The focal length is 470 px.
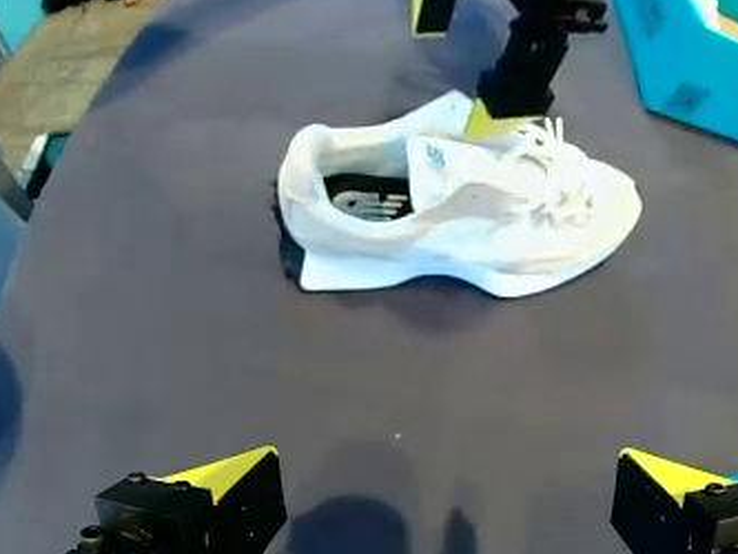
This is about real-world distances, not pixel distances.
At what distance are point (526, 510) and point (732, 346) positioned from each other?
25.4cm

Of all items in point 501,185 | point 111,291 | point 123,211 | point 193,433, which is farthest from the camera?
point 123,211

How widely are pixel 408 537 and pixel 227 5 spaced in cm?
61.8

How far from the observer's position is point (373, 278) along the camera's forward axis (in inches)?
14.03

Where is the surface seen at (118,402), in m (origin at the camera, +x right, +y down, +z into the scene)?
(-0.204, 0.096, 0.325)

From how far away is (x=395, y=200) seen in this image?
1.127 ft

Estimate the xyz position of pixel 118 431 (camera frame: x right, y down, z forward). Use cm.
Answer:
(-20.2, 11.6, 31.6)

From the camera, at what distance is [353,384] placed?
0.332 meters

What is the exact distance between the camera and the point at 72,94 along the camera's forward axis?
1528 mm

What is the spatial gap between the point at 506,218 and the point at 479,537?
0.737 ft

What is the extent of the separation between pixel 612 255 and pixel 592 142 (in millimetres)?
132

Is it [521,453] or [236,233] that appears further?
[236,233]

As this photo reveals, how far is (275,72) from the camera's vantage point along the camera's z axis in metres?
0.460

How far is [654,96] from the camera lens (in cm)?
43.3

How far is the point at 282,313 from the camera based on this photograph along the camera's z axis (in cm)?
35.4

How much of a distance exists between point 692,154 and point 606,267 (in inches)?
8.51

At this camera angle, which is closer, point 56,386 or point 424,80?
point 56,386

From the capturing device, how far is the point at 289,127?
1.402 ft

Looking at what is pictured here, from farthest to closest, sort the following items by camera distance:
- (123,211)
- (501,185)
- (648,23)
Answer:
(648,23) > (123,211) > (501,185)

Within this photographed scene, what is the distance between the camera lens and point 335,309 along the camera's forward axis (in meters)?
0.355

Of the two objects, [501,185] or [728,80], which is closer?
[501,185]

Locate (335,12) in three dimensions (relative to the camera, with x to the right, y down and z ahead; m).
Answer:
(-0.052, -0.321, 0.505)

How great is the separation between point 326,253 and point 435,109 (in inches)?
4.84
